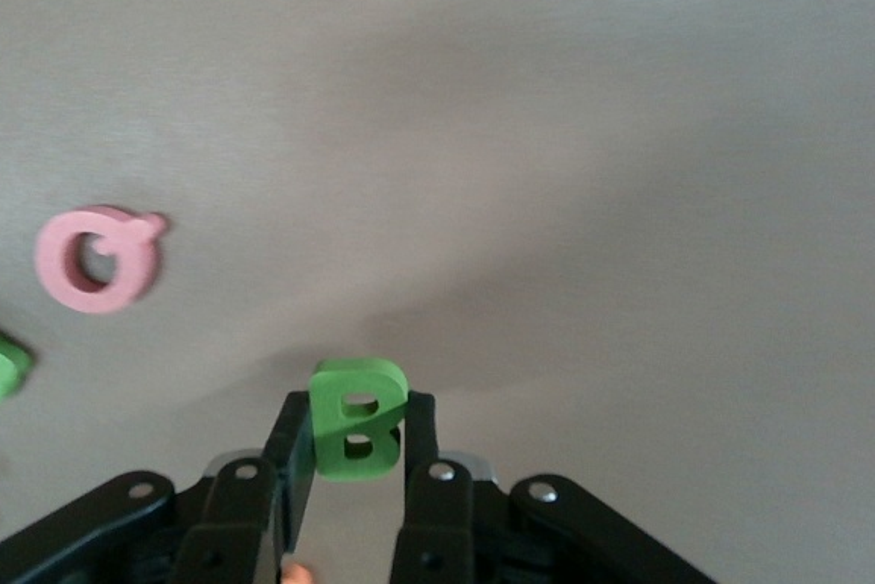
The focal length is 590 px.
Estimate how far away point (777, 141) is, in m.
0.176
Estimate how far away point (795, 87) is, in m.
0.173
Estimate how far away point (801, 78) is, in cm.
17.3
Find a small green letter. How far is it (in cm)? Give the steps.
Pixel: (344, 408)
Endpoints: (358, 360), (358, 478)
Size in pixels = 478 - 360 = 118 px
Actual size: about 3.3 cm
Distance from the camera = focal length * actual size / size in pixels = 590 * 3.3 / 118 = 16.5 cm
